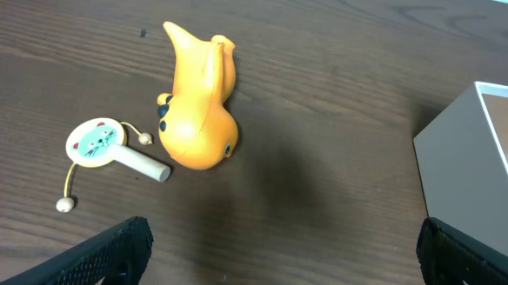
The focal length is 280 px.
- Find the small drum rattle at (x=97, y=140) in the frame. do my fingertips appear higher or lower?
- lower
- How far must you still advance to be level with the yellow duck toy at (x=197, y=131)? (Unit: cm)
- 13.1 centimeters
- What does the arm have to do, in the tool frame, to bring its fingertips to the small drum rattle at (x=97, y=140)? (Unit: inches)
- left 6.7 inches, down 2.0 inches, forward 6.4 inches
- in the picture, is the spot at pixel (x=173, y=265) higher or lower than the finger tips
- lower
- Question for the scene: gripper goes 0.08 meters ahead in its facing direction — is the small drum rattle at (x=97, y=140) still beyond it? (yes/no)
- yes
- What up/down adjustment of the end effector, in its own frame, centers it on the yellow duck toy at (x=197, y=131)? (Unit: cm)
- down 2.6 centimeters
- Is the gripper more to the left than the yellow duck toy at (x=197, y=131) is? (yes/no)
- no
